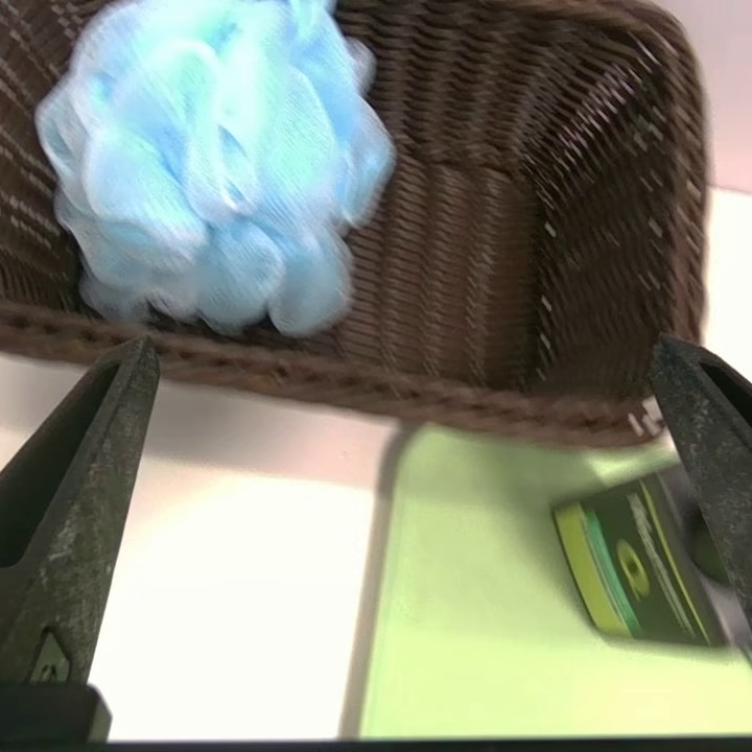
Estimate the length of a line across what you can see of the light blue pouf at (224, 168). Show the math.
Actual size ~ 13.7 cm
Edges: (53, 168), (393, 168)
Size in the image = 393 - 53 = 340 px
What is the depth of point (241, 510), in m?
0.311
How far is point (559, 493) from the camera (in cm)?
32.2
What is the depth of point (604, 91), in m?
0.308
